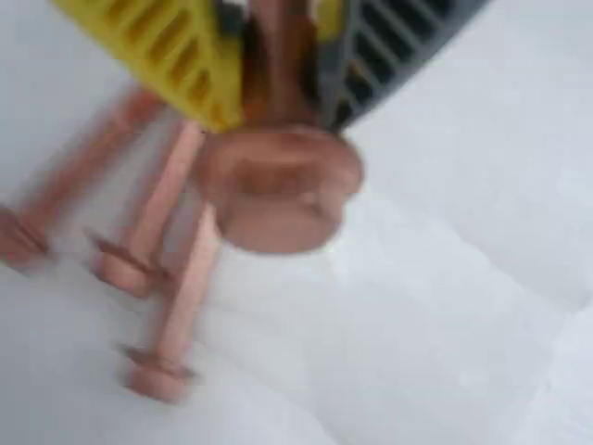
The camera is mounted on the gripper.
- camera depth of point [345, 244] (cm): 23.7
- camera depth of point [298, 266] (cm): 23.8
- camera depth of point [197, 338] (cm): 24.0
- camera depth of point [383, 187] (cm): 23.6
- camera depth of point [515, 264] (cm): 23.7
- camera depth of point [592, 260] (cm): 23.5
